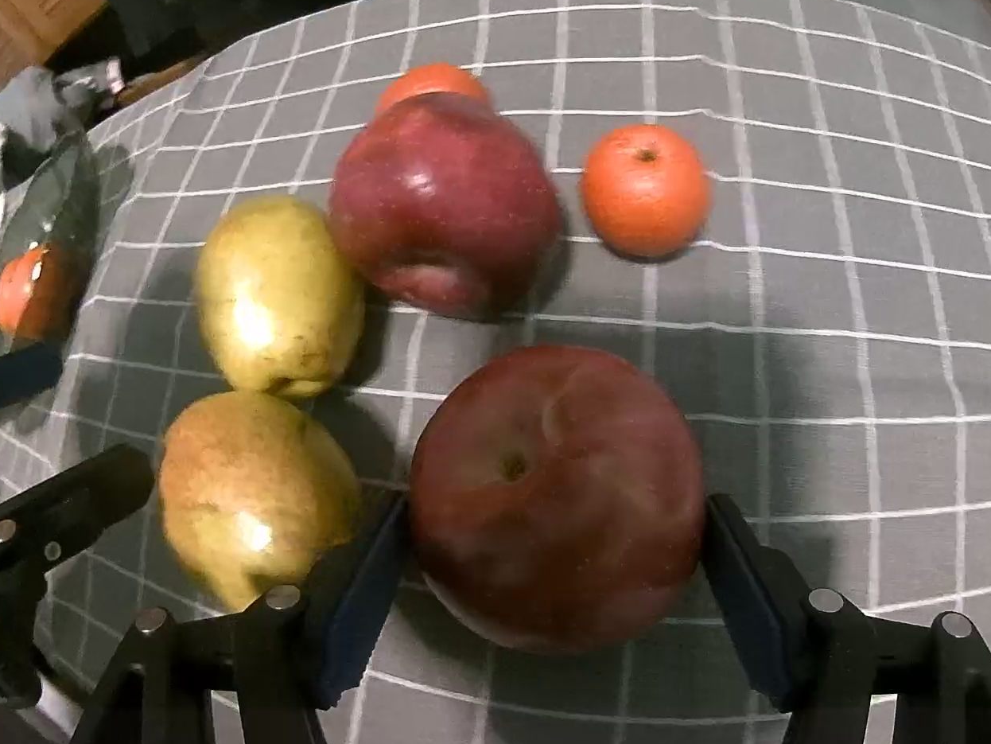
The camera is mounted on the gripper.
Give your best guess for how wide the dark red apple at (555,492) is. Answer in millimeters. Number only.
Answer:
61
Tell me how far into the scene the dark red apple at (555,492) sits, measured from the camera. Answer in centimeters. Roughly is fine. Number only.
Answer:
9
